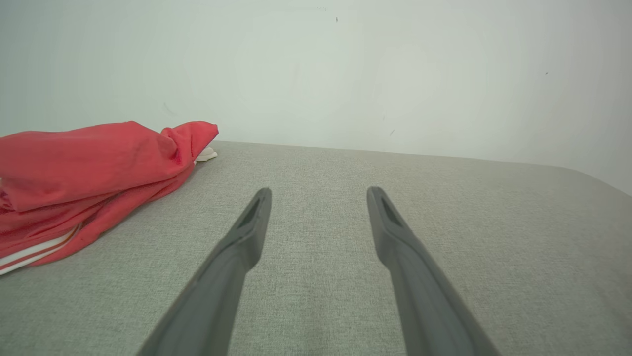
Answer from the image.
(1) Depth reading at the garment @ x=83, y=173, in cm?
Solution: 21.3
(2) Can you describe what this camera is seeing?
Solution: The two dark grey fingers of a gripper reach into view over a wide, mostly empty surface. A crumpled piece of red cloth with white stripes lies on the left, with a bit of something pale showing behind it. A plain pale wall fills the background.
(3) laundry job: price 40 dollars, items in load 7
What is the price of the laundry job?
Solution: 40 dollars
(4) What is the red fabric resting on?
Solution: The red fabric is resting on the grey surface.
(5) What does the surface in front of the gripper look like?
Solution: It is a broad, flat grey surface with a fine, fabric-like texture.
